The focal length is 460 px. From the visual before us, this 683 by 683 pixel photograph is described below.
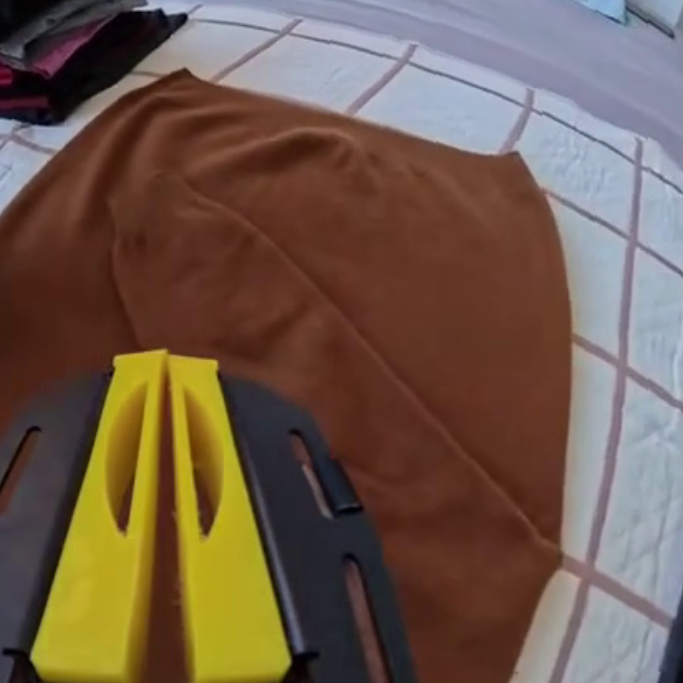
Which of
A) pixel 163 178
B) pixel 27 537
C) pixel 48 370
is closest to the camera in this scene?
pixel 27 537

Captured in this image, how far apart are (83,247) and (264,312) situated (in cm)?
17.2

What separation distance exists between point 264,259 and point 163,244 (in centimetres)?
8.5

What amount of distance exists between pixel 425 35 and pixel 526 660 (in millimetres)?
768

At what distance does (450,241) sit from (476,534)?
242 millimetres

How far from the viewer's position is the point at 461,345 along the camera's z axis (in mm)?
362

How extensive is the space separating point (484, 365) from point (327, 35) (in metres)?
0.530

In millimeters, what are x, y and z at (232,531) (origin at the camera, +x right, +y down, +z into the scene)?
(-17, 32, 72)

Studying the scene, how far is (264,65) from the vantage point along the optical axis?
0.549 metres

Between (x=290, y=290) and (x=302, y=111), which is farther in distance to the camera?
(x=302, y=111)

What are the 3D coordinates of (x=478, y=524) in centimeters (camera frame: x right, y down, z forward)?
(9.5, 11.3, 29.3)

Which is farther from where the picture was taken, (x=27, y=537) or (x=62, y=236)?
(x=62, y=236)

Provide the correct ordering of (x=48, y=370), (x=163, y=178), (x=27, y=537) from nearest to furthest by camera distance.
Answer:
1. (x=27, y=537)
2. (x=48, y=370)
3. (x=163, y=178)

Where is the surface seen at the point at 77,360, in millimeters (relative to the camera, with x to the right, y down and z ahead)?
(-190, 10, 298)

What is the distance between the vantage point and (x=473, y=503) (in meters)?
0.300

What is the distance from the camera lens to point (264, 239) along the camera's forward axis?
375mm

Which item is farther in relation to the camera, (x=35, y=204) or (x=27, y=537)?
(x=35, y=204)

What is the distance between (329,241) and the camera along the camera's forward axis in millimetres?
391

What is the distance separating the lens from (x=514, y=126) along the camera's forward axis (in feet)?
1.816

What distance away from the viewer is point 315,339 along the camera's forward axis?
336mm

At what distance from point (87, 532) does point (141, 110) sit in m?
0.511

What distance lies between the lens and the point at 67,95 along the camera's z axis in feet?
1.486

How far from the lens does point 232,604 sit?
0.061m
